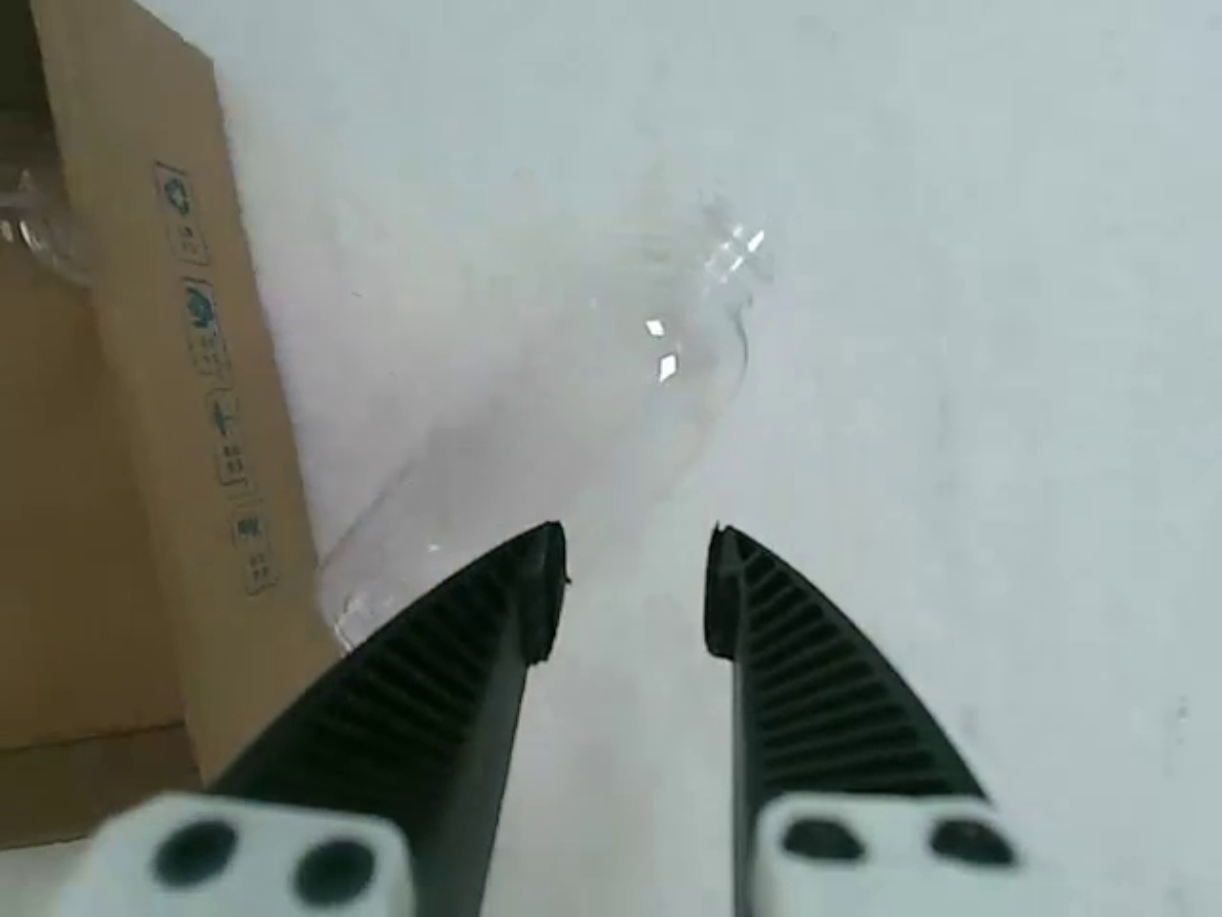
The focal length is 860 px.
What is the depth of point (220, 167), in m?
0.207
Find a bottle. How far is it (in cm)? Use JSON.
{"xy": [613, 396], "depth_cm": 20.4}
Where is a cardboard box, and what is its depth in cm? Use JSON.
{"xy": [163, 476], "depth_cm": 15.9}
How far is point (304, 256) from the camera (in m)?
0.208
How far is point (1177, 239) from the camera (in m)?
0.198
